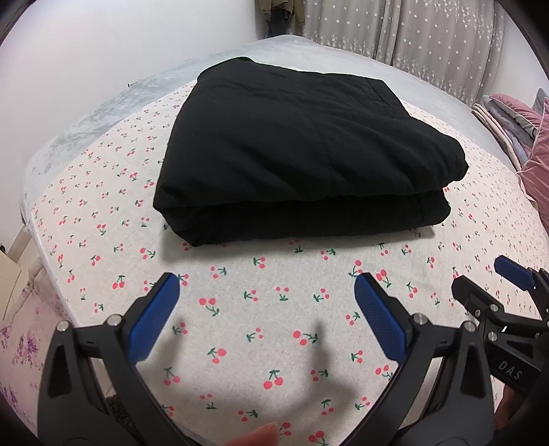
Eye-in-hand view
1. How far does the camera sit from the spot at pixel (x=286, y=52)? Give it in inches.
Around 28.1 inches
2. Quick one: the spot at pixel (x=274, y=355) or the spot at pixel (x=323, y=208), which is farther out from the camera?
The spot at pixel (x=323, y=208)
3. How distant is the spot at pixel (x=164, y=150) from the spot at pixel (x=208, y=80)? Give it in inches.
Around 4.0 inches
4. How far is the spot at pixel (x=164, y=150) beyond the spot at pixel (x=208, y=80) as seen from the camera? Give it in inches.
Around 1.5 inches
